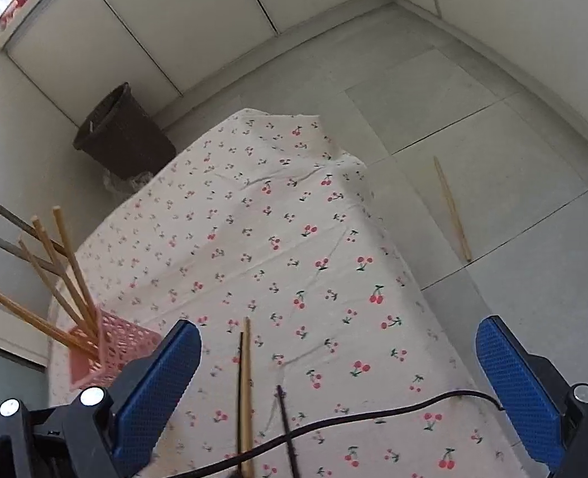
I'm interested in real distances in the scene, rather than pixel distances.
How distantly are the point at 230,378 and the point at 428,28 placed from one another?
3.491ft

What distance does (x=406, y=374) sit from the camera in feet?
0.810

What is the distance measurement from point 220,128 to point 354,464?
49.2 cm

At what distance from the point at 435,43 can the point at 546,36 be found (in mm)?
469

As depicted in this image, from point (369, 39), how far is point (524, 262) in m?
0.846

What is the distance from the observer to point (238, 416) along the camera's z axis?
293 mm

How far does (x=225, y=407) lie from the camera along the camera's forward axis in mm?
307

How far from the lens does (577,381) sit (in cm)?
34.2

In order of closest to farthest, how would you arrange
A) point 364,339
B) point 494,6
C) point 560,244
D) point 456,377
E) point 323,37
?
point 456,377 < point 364,339 < point 560,244 < point 494,6 < point 323,37

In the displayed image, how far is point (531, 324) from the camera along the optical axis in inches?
16.47

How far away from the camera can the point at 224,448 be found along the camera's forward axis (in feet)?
0.939

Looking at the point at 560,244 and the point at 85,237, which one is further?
the point at 85,237

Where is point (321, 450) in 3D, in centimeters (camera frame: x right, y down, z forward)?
(1.8, 17.7, 24.8)

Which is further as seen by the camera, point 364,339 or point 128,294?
point 128,294

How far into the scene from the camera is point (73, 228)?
90.3cm

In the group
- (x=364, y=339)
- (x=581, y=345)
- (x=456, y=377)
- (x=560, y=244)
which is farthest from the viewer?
(x=560, y=244)

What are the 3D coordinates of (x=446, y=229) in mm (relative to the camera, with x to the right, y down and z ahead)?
(264, -15, 558)

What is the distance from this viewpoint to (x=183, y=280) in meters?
0.408

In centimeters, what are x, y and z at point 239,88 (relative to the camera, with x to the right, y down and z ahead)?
(-20.5, -53.2, 113.8)

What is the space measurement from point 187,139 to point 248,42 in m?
0.396

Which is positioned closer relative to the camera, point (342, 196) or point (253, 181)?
point (342, 196)

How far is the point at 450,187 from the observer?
1.936 feet

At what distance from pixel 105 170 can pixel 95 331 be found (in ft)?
2.987
